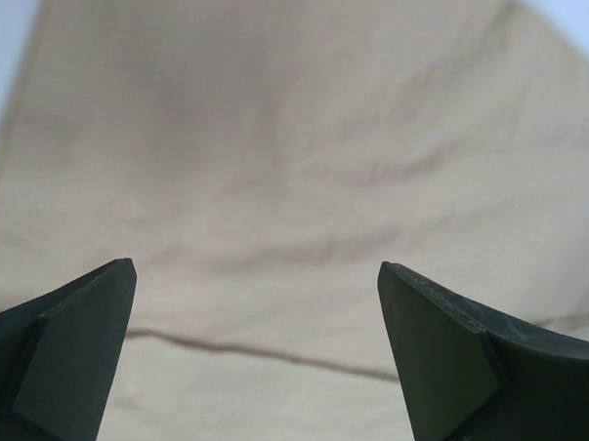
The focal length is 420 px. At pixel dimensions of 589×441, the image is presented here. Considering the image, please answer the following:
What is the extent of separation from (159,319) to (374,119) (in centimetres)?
16.4

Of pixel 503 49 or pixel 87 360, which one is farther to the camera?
pixel 503 49

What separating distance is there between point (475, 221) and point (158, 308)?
213 millimetres

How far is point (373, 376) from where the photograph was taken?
0.325 metres

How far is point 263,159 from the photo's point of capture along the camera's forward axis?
0.218 m

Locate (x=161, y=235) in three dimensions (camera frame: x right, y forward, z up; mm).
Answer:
(-69, 215, -8)

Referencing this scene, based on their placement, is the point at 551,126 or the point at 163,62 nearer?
the point at 163,62

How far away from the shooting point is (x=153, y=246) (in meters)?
0.216

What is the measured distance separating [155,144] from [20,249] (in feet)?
0.271

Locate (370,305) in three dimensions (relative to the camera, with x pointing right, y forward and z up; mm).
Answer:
(51, 291, -58)

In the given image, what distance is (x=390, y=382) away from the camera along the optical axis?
336 millimetres

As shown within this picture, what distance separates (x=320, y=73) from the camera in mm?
210

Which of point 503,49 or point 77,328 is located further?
point 503,49

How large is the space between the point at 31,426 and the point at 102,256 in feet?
0.452

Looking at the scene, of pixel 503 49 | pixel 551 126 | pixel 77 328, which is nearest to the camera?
pixel 77 328

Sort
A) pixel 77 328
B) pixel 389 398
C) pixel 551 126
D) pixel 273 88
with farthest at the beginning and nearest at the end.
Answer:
pixel 389 398
pixel 551 126
pixel 273 88
pixel 77 328

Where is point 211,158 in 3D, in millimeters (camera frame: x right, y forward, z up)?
(-42, 207, 31)

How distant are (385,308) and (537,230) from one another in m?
0.228

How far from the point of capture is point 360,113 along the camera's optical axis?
0.227 meters

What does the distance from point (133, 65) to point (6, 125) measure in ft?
0.195

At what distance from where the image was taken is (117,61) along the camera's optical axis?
6.88 inches

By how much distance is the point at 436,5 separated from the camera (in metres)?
0.217

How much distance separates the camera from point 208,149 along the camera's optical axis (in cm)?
20.5
